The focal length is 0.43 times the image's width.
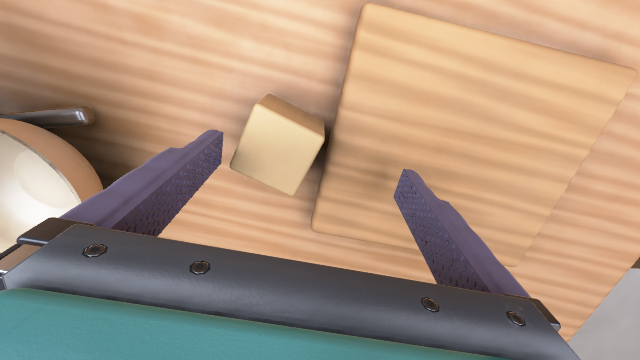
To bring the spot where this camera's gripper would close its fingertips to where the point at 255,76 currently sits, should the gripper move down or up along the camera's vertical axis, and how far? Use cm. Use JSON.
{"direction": "up", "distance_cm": 6.8}

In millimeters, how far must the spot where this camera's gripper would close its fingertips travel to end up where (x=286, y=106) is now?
47

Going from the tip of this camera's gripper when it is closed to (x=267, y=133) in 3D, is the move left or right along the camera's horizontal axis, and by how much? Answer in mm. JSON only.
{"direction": "left", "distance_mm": 28}

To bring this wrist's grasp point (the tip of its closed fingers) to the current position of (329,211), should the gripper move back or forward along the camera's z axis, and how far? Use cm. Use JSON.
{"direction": "forward", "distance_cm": 3.6}

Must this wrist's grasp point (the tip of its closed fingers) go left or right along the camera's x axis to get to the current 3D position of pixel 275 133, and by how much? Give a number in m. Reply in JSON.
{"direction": "left", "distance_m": 0.023}

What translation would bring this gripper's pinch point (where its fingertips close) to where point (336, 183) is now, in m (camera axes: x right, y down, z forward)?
(0.019, 0.013, 0.025)

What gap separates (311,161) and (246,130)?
47 mm

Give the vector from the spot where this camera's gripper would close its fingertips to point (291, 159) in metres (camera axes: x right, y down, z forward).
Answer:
(-0.014, -0.003, -0.016)

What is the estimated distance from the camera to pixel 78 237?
6.9cm

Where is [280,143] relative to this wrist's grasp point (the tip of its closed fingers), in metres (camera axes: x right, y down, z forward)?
(-0.020, -0.014, -0.020)

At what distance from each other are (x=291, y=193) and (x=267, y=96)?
0.072m

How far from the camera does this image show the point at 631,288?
1364mm

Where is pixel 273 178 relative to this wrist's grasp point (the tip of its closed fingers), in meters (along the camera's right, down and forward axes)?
(-0.027, 0.009, -0.010)

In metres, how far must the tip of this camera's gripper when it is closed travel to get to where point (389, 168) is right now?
0.063

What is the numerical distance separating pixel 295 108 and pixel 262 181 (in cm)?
6.2

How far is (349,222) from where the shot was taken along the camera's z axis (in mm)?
248

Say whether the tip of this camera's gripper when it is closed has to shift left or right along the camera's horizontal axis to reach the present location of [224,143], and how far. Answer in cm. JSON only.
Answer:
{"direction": "left", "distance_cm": 7.4}

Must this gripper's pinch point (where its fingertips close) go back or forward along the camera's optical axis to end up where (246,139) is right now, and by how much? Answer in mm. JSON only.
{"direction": "back", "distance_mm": 21}

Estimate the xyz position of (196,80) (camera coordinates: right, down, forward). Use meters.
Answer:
(-0.094, -0.076, 0.219)

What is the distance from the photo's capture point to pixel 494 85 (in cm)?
20.1
